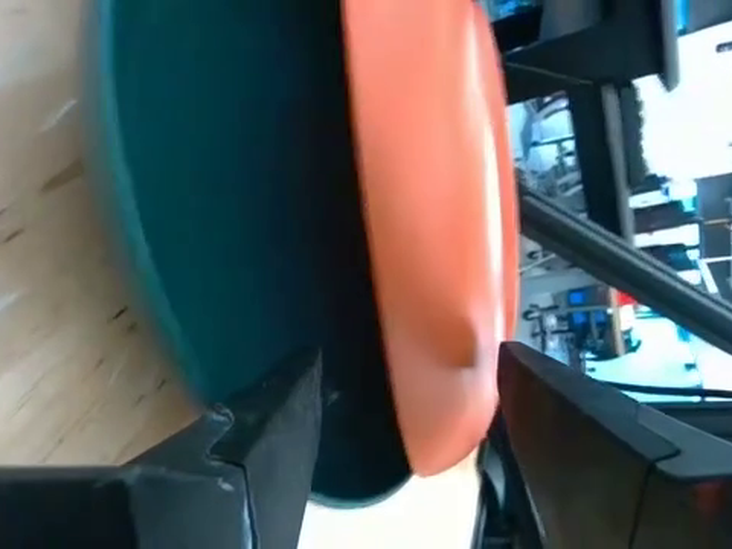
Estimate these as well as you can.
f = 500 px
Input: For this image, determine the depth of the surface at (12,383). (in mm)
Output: 90 millimeters
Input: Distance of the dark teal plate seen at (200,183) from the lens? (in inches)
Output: 5.4 inches
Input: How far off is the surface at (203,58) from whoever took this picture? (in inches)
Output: 5.5 inches
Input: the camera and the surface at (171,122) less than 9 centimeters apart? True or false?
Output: false
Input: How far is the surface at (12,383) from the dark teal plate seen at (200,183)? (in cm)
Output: 6.8 centimeters
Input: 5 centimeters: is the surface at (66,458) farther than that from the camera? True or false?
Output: true
